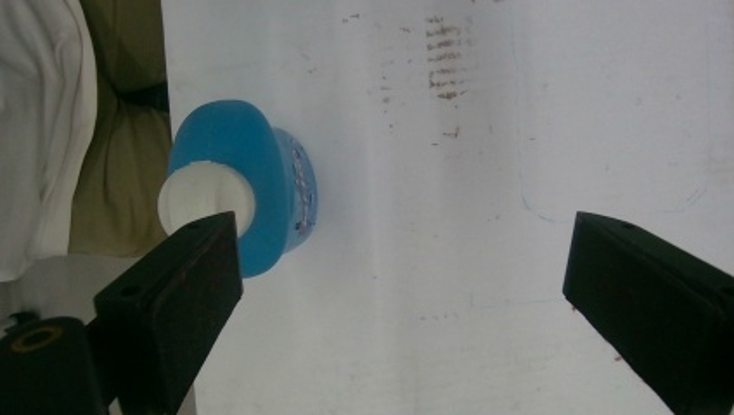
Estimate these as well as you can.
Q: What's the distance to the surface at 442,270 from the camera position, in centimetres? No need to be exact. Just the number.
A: 34
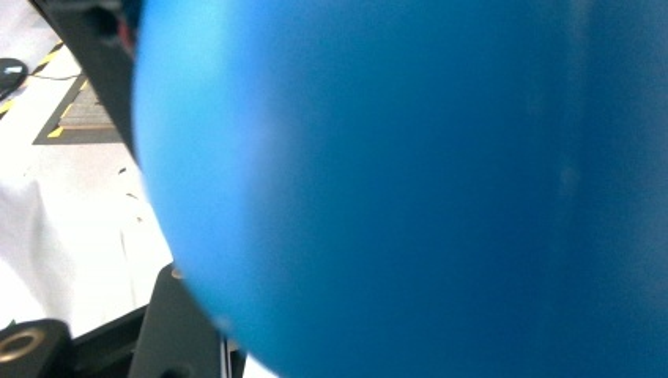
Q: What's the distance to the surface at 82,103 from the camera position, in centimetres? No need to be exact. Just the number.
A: 156
